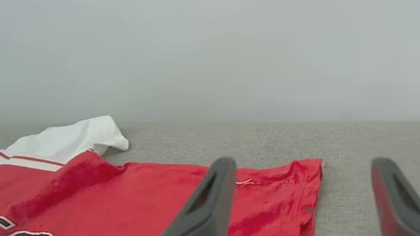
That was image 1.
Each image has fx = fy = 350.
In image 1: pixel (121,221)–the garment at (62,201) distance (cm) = 7.8
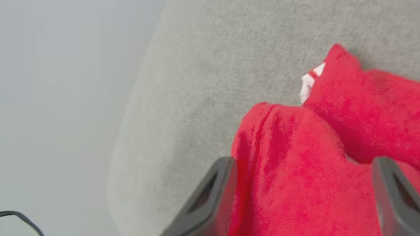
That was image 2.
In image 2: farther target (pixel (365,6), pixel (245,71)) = pixel (245,71)
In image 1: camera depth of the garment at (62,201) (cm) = 37.4
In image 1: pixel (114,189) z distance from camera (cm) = 37.6
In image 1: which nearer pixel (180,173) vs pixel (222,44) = pixel (180,173)
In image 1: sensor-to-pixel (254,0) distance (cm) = 54.5
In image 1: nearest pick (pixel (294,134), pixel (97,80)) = pixel (294,134)
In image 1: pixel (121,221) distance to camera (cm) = 32.9
